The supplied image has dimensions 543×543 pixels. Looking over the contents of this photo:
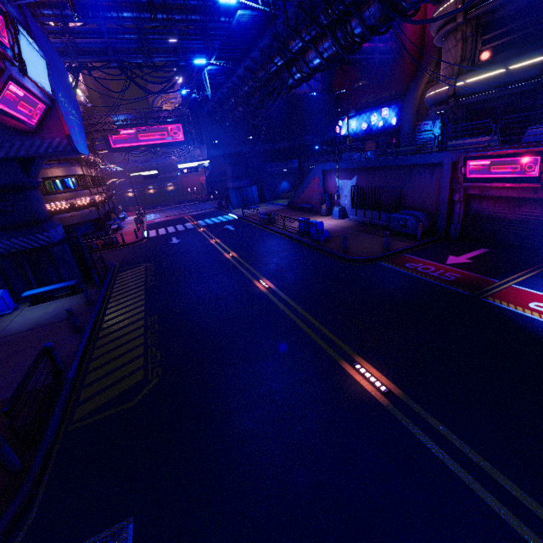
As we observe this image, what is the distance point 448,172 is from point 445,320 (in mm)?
9999

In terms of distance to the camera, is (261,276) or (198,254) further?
(198,254)

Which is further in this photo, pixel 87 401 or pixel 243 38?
pixel 243 38

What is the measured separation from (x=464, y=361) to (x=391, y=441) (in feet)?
11.1

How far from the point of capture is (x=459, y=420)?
19.1ft

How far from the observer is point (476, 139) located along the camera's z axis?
1376cm

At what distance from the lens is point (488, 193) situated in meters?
14.1

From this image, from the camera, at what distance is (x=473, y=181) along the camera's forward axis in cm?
1386

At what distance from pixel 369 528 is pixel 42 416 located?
8.12 m

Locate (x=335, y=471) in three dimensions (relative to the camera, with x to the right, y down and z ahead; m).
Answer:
(1.23, 3.84, 5.22)

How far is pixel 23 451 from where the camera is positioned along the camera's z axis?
6348 mm

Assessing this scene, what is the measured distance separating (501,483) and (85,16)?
103 ft

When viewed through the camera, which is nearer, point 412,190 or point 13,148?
point 13,148

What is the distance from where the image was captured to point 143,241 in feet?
90.4

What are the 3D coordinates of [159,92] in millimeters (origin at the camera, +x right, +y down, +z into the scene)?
(-9317, -14914, 22672)

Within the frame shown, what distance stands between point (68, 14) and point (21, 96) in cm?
1456

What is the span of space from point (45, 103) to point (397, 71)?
3380 cm

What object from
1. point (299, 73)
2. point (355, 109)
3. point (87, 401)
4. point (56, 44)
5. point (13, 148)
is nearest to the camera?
point (87, 401)

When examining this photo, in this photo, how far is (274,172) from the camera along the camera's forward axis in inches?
1554

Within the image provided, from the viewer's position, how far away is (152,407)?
24.0ft

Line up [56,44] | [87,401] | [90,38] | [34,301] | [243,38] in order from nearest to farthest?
1. [87,401]
2. [34,301]
3. [243,38]
4. [56,44]
5. [90,38]

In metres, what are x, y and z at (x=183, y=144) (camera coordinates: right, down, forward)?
(-16.75, -24.19, 51.78)

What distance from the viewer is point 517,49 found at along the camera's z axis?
1563cm
